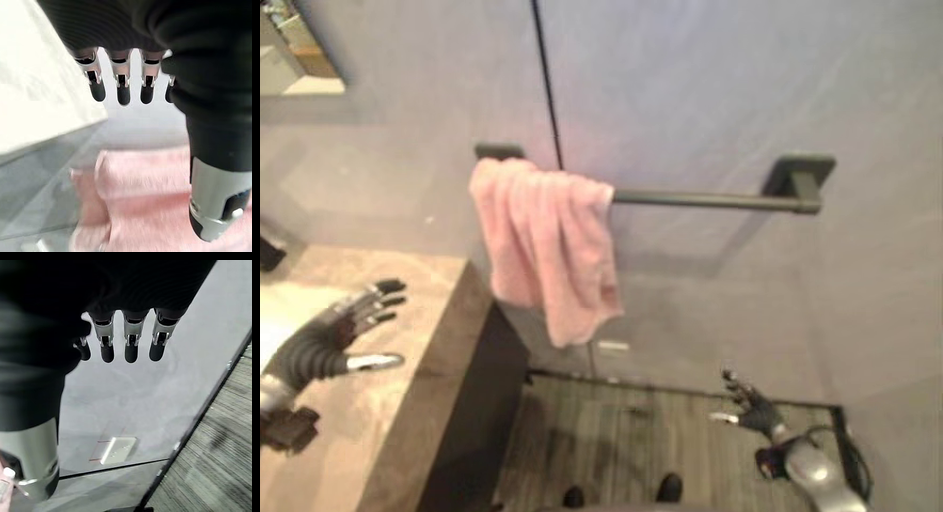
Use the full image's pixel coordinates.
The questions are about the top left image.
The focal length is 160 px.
In this photo, of the spot at (216, 99) and the spot at (74, 44), the one closer to the camera is the spot at (216, 99).
The distance from the camera to the spot at (130, 112) is 35.5 cm.
Along the camera's viewing axis, the spot at (11, 211) is 52.9 cm out.
The estimated distance from the spot at (11, 211) to the spot at (74, 44) is 61.5 cm.
Along the camera's viewing axis, the spot at (78, 216) is 44.8 cm out.
In this image, the depth of the spot at (187, 107) is roughly 5.9 cm.
